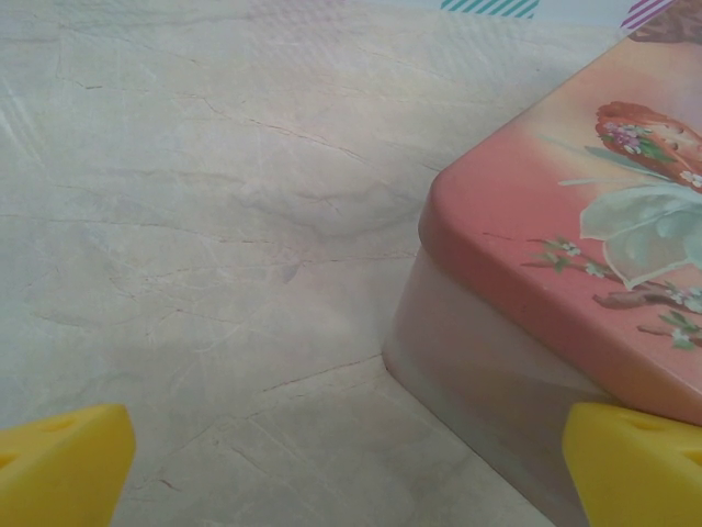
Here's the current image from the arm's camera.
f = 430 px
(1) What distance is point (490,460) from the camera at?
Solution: 140 mm
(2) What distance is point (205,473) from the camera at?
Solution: 135 mm
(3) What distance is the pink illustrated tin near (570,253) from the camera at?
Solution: 90 mm
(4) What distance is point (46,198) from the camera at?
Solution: 198 mm
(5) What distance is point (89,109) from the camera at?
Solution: 241 mm
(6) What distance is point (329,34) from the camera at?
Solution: 323 mm
